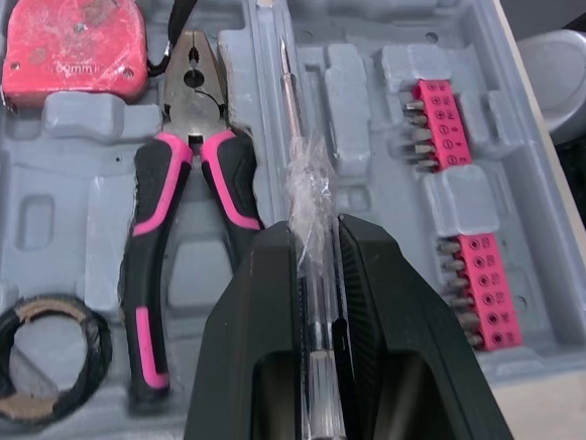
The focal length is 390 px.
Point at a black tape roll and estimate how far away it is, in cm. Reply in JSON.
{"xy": [39, 359], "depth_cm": 14.5}
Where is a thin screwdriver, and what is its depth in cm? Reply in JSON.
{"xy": [290, 108], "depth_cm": 13.5}
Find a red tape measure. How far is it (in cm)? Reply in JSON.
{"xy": [73, 41], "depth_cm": 17.4}
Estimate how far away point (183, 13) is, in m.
0.19
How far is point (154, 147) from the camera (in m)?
0.16
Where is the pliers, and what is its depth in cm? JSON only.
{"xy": [191, 147], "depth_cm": 17.2}
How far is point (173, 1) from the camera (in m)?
0.19
